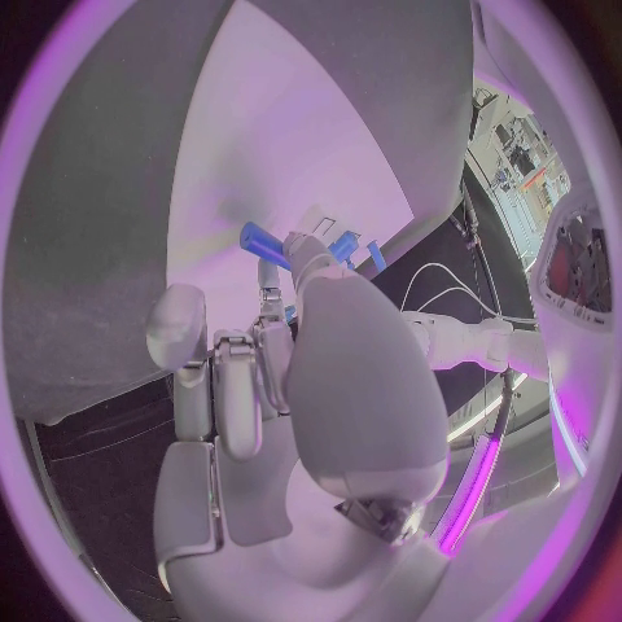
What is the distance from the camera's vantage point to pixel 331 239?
0.18m

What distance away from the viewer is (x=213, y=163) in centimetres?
7.1

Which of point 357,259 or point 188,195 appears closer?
point 188,195

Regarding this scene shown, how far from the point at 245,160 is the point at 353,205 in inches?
4.96

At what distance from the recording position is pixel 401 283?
703mm

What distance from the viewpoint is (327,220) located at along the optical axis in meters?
0.15

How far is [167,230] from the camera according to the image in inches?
3.44

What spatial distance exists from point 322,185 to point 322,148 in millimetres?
31

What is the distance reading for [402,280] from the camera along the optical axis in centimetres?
69.7

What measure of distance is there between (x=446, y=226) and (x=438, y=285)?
208 millimetres

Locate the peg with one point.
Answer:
(263, 241)

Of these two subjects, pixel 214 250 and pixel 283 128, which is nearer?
pixel 283 128

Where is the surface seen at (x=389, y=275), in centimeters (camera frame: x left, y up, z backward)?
(-39.1, 12.8, -74.1)

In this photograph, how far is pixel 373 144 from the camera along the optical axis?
11.0 cm

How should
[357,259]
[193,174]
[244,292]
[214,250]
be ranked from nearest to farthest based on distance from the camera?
[193,174] < [214,250] < [244,292] < [357,259]

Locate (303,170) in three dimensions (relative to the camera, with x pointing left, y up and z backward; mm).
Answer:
(0, 78, -106)

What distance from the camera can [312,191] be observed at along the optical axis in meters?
0.13

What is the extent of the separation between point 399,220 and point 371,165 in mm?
191
